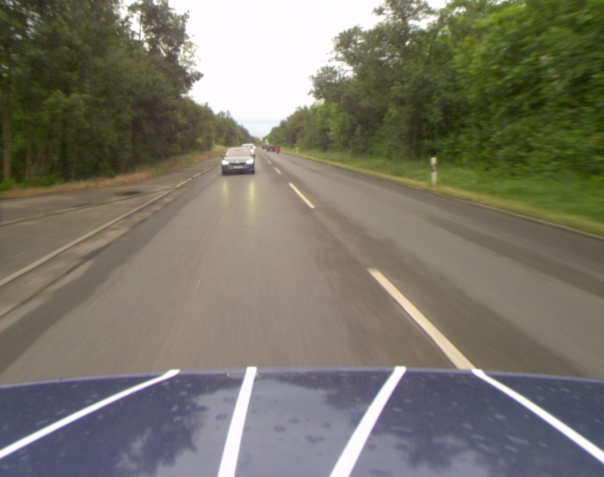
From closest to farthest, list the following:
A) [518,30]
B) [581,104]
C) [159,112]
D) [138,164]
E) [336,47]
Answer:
[581,104]
[518,30]
[159,112]
[138,164]
[336,47]

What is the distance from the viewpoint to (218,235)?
821 centimetres

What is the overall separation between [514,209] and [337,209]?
4226 mm

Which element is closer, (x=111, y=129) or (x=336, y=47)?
(x=111, y=129)

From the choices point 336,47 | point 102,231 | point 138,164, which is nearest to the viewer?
point 102,231

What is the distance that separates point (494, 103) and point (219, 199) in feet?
47.4

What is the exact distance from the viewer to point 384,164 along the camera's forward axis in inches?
1125

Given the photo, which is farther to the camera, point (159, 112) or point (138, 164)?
point (138, 164)

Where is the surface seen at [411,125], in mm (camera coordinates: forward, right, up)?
(25116, 6120, 6454)

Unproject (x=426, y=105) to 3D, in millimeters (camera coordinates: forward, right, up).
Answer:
(22388, 6269, 6804)

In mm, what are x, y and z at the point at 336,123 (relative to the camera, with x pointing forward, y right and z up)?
(45480, 3428, 12072)

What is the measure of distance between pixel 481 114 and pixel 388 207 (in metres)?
12.2

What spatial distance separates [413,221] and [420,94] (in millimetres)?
14378

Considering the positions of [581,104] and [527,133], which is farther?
[527,133]

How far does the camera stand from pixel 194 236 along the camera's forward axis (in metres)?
8.24

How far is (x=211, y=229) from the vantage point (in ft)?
29.1

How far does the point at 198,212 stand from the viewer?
1109cm

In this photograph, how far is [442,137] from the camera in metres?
22.6

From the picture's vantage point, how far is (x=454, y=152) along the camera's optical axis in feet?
69.3

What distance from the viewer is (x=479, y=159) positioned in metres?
19.0

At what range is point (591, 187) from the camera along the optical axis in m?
12.5

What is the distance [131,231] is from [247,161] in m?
14.4

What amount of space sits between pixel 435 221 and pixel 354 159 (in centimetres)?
2509
